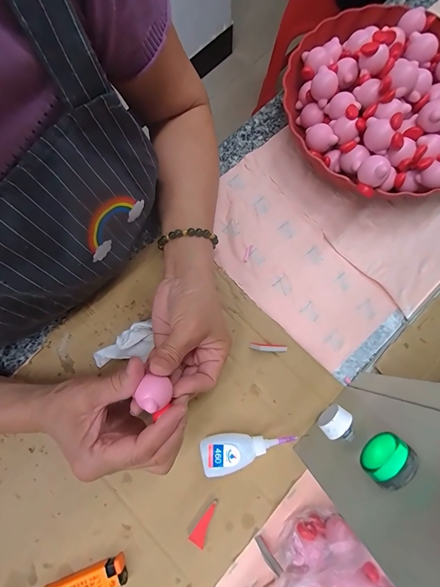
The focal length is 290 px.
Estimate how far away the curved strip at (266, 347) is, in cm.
30.9
